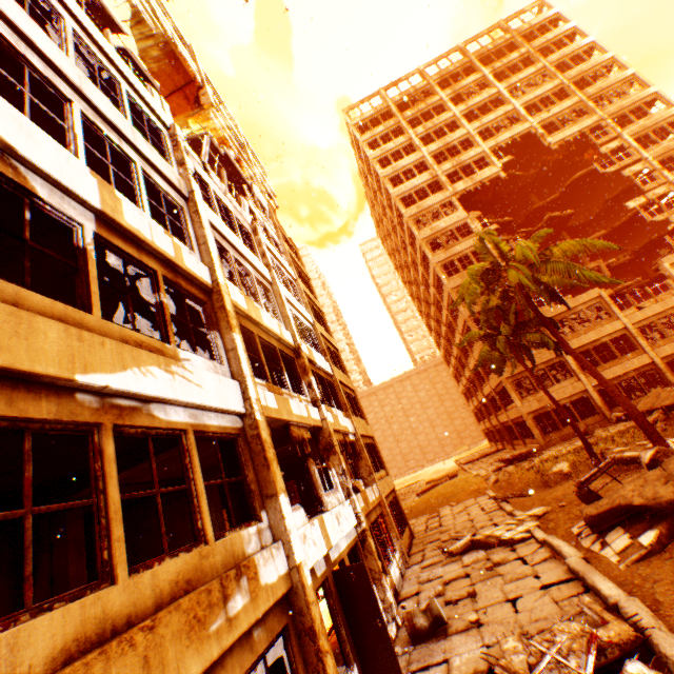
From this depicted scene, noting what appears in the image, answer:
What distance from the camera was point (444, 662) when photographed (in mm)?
6777

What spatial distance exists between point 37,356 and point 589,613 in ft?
29.8

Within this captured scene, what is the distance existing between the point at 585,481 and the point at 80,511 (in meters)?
13.9

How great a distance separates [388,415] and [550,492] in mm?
57183

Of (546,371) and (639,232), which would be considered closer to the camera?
(546,371)

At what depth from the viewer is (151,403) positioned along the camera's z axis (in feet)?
14.8

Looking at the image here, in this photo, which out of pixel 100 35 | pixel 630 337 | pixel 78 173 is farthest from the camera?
pixel 630 337

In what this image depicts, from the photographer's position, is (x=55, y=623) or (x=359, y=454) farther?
(x=359, y=454)

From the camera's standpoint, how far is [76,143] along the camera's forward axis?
18.2 ft

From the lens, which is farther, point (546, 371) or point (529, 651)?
point (546, 371)

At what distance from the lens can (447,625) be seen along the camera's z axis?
8.02 metres

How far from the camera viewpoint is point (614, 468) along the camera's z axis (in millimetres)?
14859

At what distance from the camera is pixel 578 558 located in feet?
27.0

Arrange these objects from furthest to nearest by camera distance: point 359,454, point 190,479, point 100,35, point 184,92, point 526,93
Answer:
point 526,93 → point 184,92 → point 359,454 → point 100,35 → point 190,479

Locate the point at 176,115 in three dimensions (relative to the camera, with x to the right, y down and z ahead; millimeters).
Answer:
(-9866, -13619, 20703)

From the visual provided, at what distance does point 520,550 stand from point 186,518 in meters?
11.1

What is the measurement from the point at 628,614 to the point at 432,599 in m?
3.94

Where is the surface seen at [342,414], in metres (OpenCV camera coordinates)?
(0.27, 3.56, 15.50)

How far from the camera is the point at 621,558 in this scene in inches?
309

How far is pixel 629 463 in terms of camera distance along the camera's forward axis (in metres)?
14.9

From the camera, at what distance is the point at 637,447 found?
603 inches

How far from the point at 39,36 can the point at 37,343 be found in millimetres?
6042

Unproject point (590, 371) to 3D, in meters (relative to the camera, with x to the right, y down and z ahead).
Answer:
(11.20, 1.51, 14.90)
